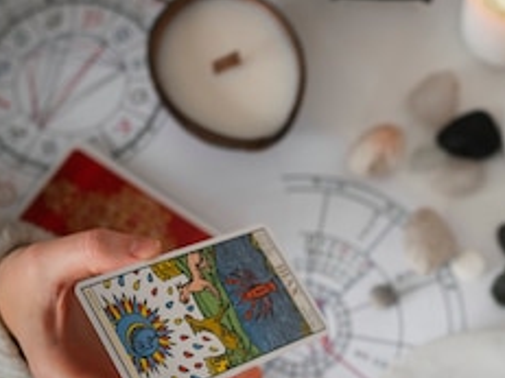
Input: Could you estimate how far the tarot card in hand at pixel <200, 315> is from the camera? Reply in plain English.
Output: From the viewpoint of this photo, the tarot card in hand at pixel <200, 315> is 64.7 cm away.
